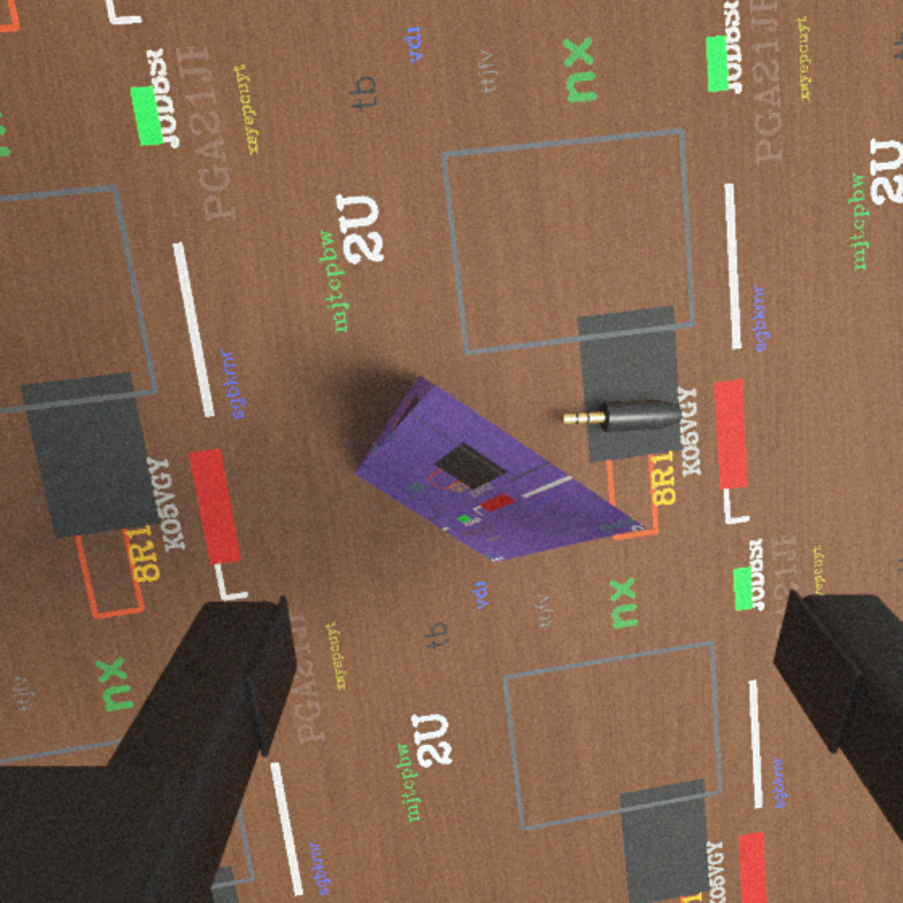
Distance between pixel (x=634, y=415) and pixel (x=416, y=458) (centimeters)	7.5 centimeters
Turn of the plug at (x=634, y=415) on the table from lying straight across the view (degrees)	2°
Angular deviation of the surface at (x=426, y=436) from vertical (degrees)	28°
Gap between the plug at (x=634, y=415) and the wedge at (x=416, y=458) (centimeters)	1.3 centimeters
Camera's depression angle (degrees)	80°
